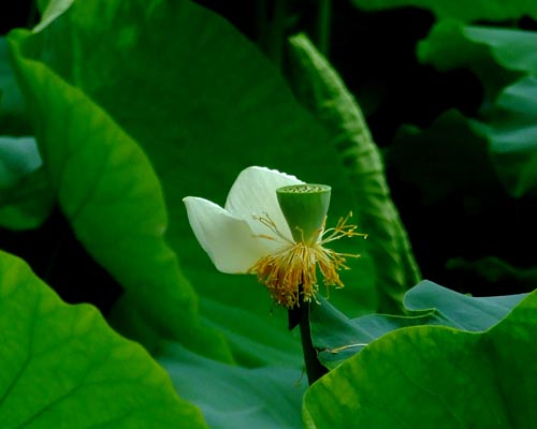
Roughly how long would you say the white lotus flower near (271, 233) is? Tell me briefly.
103 mm or so.
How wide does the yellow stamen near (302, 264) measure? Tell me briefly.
Something like 67 mm.
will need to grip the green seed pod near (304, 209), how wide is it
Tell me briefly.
About 33 mm across.
